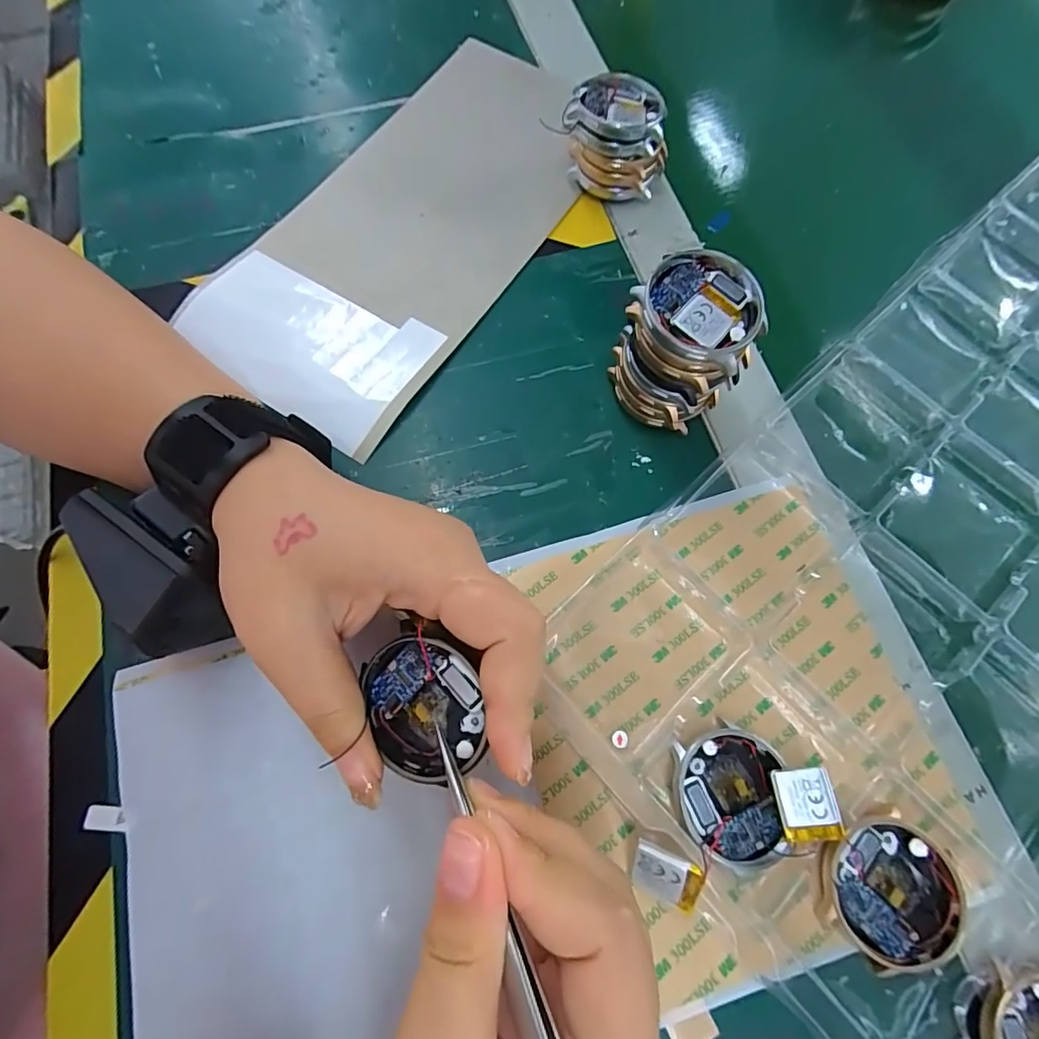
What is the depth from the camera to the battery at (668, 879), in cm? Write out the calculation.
Edge pixels: (633, 858), (701, 891)
Physical size across the line of sight ≈ 2.6 cm
Size in the image = √((701 - 633)² + (891 - 858)²) = 76 px
Focal length ≈ 520 px
Distance from the camera = focal length · physical size / size in the image = 520 · 2.6 / 76 = 17.8 cm
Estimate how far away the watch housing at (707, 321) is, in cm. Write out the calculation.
Edge pixels: (658, 265), (763, 335)
Physical size across the line of sight ≈ 4.8 cm
Size in the image = √((763 - 658)² + (335 - 265)²) = 126 px
Distance from the camera = focal length · physical size / size in the image = 520 · 4.8 / 126 = 19.8 cm
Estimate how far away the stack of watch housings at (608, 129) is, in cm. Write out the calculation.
Edge pixels: (614, 72), (614, 202)
Physical size across the line of sight ≈ 7.0 cm
Size in the image = 202 - 72 = 130 px
Distance from the camera = focal length · physical size / size in the image = 520 · 7.0 / 130 = 28.0 cm
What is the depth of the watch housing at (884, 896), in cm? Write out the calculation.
Edge pixels: (890, 819), (890, 974)
Physical size across the line of sight ≈ 5.4 cm
Size in the image = 974 - 819 = 155 px
Distance from the camera = focal length · physical size / size in the image = 520 · 5.4 / 155 = 18.1 cm
